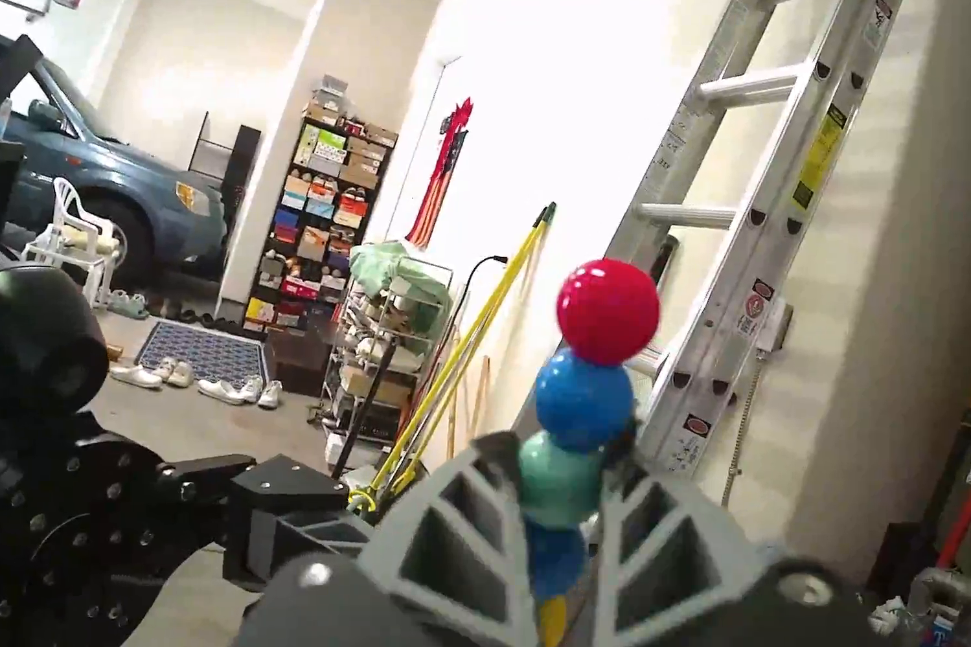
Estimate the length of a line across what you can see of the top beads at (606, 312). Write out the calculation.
True size: about 1.6 cm
Edge pixels: (560, 289), (653, 335)
Size in the image = sqrt((653 - 560)^2 + (335 - 289)^2) = 104 px
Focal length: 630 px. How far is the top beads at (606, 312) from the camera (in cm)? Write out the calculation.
Distance from the camera = focal length * true size / size in the image = 630 * 1.6 / 104 = 9.7 cm
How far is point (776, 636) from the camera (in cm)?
6.8
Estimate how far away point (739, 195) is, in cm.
138.9
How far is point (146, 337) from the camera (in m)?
3.861
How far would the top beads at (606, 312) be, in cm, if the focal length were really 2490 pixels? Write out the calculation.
Distance from the camera = focal length * true size / size in the image = 2490 * 1.6 / 104 = 38.3 cm
